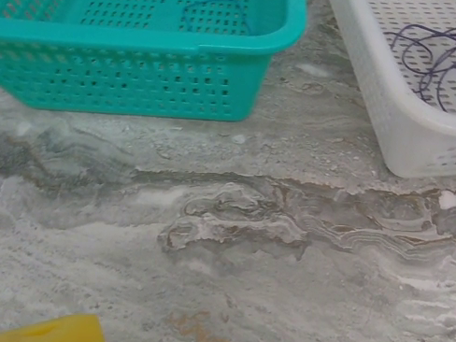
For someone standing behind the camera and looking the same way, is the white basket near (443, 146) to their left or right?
Right
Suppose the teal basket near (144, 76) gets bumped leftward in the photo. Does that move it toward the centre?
No
